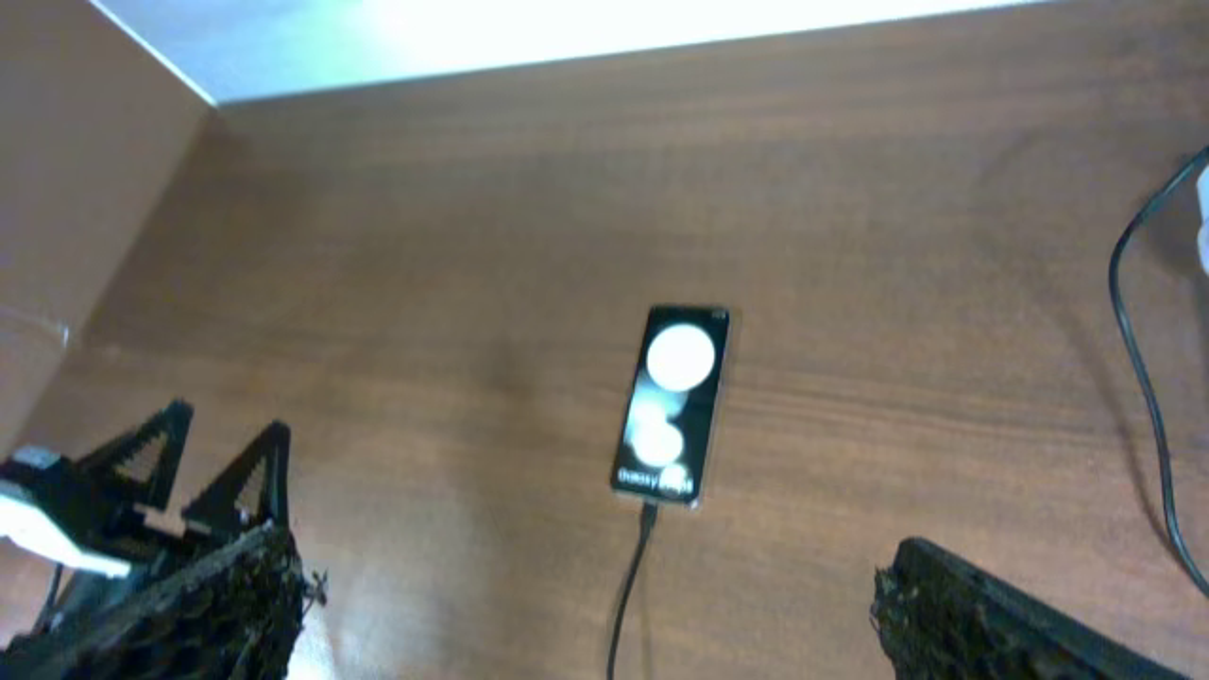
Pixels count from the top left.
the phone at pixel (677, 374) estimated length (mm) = 165
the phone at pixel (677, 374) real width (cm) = 7.0
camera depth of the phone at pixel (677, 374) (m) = 0.509
